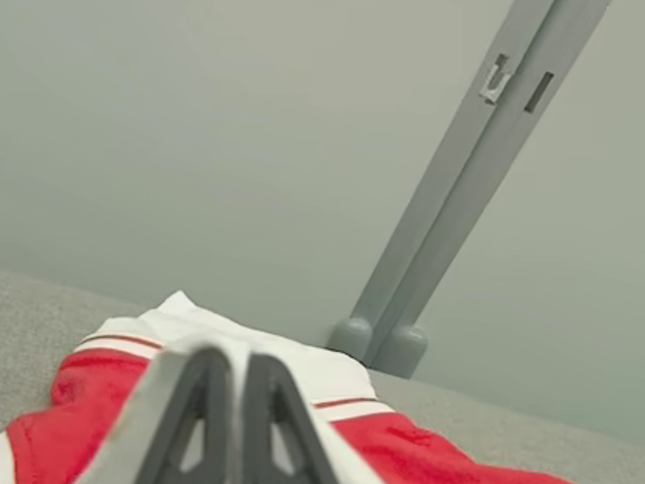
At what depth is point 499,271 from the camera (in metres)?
0.62

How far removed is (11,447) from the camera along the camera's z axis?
21.4cm

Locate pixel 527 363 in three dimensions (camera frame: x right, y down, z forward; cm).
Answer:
(17.3, 10.6, 67.2)

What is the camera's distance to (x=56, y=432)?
0.731ft

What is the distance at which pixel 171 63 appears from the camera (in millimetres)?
483

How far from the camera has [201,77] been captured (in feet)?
1.62

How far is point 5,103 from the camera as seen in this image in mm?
466

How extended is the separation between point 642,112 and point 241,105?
0.28 metres

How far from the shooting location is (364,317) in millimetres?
627

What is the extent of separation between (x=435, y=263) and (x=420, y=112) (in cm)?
12.5

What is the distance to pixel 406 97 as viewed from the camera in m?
0.54

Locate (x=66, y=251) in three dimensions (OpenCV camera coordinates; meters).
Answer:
(-0.185, 0.006, 0.529)

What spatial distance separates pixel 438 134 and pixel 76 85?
249mm

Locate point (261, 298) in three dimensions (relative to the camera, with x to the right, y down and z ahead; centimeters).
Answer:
(-4.9, 4.5, 59.7)

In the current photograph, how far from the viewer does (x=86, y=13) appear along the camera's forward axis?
0.45 metres

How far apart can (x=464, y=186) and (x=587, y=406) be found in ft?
0.86
